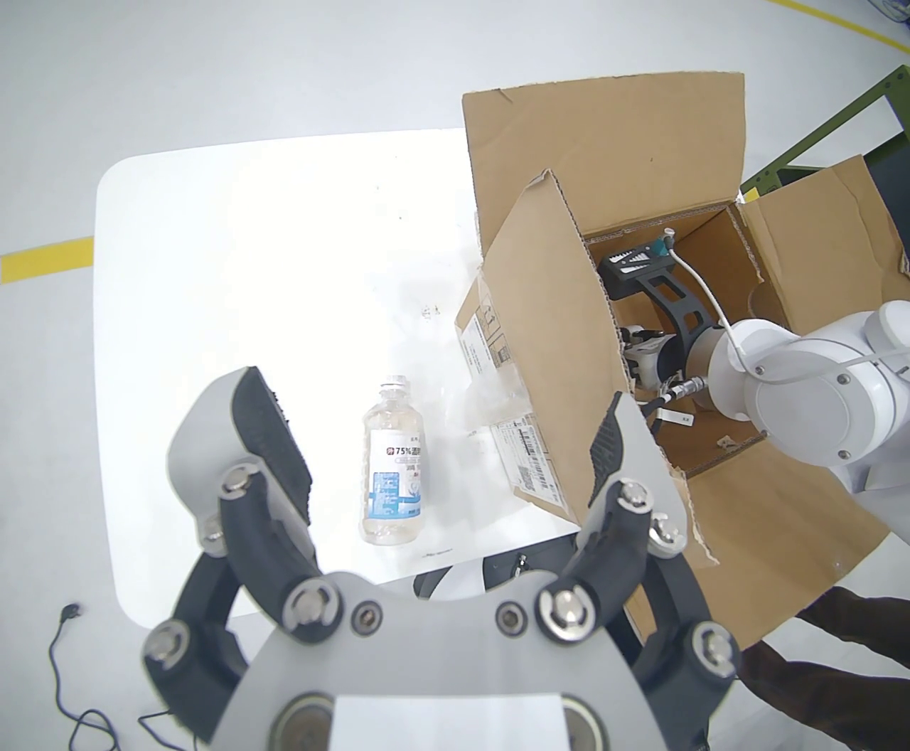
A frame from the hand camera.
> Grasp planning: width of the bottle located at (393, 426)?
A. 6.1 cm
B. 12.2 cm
A
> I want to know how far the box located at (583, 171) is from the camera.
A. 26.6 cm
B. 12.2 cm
A
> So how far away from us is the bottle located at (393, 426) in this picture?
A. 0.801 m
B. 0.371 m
B
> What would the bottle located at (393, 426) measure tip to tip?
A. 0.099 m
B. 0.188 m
B
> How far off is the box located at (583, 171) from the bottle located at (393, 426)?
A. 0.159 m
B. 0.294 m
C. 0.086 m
B
